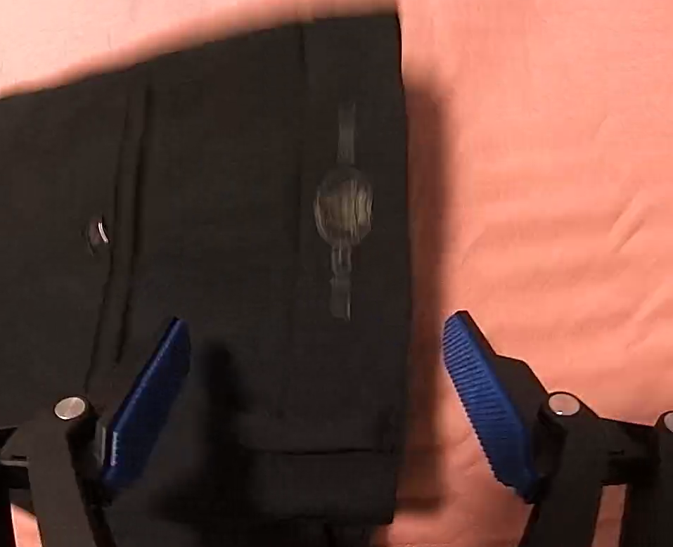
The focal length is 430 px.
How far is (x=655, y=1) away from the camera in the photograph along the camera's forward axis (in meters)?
0.14

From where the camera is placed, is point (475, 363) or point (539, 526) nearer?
point (539, 526)

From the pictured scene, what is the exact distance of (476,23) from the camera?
0.514 feet

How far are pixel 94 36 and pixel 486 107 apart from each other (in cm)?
27.1

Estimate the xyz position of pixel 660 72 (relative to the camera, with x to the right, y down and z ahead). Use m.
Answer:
(0.143, -0.079, 0.132)

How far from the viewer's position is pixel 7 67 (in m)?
0.29

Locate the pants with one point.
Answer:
(190, 183)

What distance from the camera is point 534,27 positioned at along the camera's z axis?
15.0 centimetres

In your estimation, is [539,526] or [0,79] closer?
[539,526]

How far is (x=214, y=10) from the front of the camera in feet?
0.67

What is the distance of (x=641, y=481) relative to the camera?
0.06 m

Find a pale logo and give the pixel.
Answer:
(344,204)

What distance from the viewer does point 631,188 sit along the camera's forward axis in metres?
0.13

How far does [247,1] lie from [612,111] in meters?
0.19

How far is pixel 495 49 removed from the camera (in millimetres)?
152

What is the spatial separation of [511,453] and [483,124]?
0.12 m

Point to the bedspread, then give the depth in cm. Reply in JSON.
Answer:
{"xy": [631, 98], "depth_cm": 13.3}

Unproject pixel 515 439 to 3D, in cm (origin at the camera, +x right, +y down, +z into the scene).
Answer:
(3.3, 3.2, 7.2)

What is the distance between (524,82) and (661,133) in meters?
0.06
